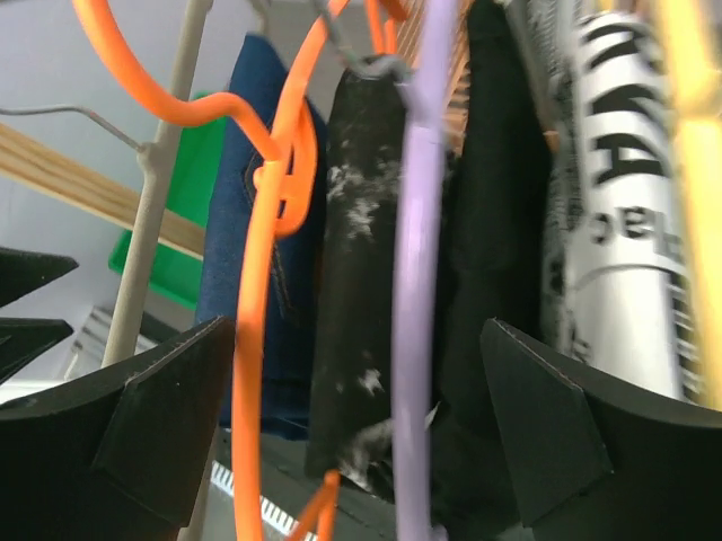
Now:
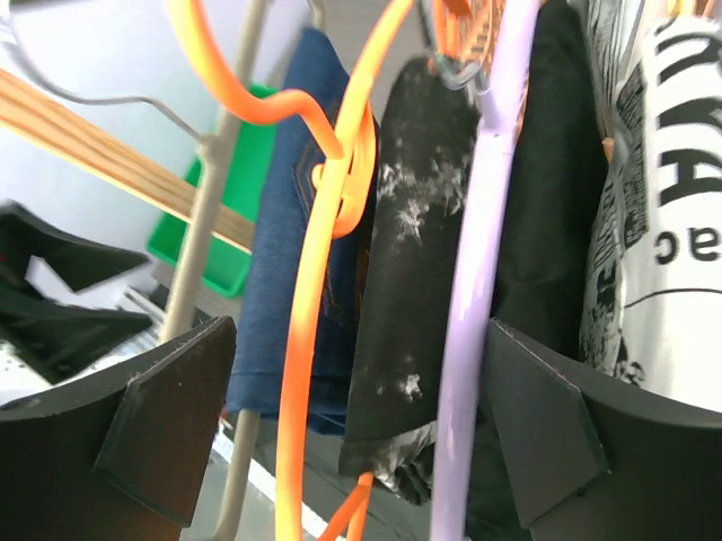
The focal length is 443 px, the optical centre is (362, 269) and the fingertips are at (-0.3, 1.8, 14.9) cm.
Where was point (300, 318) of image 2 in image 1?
[247, 320]
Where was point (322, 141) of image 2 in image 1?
[257, 143]
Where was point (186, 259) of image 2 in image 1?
[129, 267]
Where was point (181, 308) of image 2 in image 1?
[126, 317]
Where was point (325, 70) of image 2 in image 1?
[269, 76]
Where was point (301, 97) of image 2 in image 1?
[229, 99]
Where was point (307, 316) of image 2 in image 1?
[253, 317]
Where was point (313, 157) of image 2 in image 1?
[259, 161]
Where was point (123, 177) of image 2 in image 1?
[66, 190]
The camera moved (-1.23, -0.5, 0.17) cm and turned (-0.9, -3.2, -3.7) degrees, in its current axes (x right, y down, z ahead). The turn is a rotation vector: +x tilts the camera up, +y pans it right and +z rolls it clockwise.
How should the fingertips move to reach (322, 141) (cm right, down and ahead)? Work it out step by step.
Same point in image 1: (257, 143)
Lens distortion: small
With the camera's turn undone = (257, 143) rotated by (0.9, 3.2, 3.7) degrees = (291, 131)
Disparity in x = 291 − 322 = -31 px
Pixels from centre = 291 − 362 = -71 px
Depth = (focal length × move right − pixels from centre × move ahead) ÷ disparity = (443 × (-1.23) − (-71) × 0.17) ÷ (-31) = (-544.89 − (-12.07)) ÷ (-31) = -532.82 ÷ (-31) = 17.2 cm
Right of the camera = (x − centre x) × depth ÷ focal length = (322 − 362) × 17.2 ÷ 443 = -1.6 cm
Down from the camera = (y − centre y) × depth ÷ focal length = (141 − 269) × 17.2 ÷ 443 = -5.0 cm
From the fingertips = (right, down, depth) − fingertips = (-1.6, -5.0, 17.2) − (-0.3, 1.8, 14.9) = (-1.3, -6.8, 2.3) cm
Between the fingers? no
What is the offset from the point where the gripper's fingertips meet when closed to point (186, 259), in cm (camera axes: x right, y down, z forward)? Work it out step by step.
Same point in image 1: (129, 267)
Lens distortion: small
With the camera's turn undone = (129, 267) rotated by (0.9, 3.2, 3.7) degrees = (160, 246)
Disparity in x = 160 − 186 = -26 px
Pixels from centre = 160 − 362 = -202 px
Depth = (focal length × move right − pixels from centre × move ahead) ÷ disparity = (443 × (-1.23) − (-202) × 0.17) ÷ (-26) = (-544.89 − (-34.34)) ÷ (-26) = -510.55 ÷ (-26) = 19.6 cm
Right of the camera = (x − centre x) × depth ÷ focal length = (186 − 362) × 19.6 ÷ 443 = -7.8 cm
Down from the camera = (y − centre y) × depth ÷ focal length = (259 − 269) × 19.6 ÷ 443 = -0.4 cm
From the fingertips = (right, down, depth) − fingertips = (-7.8, -0.4, 19.6) − (-0.3, 1.8, 14.9) = (-7.5, -2.2, 4.7) cm
Between the fingers? no
